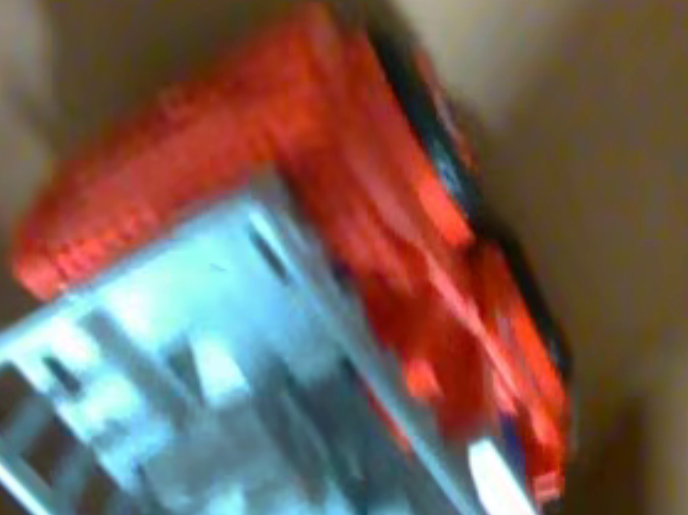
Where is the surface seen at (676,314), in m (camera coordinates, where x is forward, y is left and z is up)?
(0.175, -0.074, -0.013)

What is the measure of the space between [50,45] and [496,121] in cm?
8.1

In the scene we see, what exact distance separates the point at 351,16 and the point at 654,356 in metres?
0.103

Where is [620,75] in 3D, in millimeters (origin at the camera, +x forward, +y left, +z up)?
(148, -51, 34)

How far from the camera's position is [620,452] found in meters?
0.185

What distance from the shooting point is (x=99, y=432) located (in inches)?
3.70

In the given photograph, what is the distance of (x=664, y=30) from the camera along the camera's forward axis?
0.471 ft

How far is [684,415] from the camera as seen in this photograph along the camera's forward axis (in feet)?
0.553

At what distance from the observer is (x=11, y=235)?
15.9cm

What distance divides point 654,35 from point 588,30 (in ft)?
0.041

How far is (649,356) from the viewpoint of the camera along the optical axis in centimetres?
18.0

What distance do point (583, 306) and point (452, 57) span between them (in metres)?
0.064

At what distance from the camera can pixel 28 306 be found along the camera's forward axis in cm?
16.9

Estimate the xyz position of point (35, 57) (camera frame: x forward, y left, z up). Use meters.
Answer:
(0.142, 0.054, 0.035)

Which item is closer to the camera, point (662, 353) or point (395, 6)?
point (395, 6)

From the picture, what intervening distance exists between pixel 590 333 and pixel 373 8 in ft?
0.286

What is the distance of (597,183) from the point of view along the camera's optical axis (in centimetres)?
15.9

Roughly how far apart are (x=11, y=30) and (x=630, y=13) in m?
0.108

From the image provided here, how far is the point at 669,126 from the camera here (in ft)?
0.503
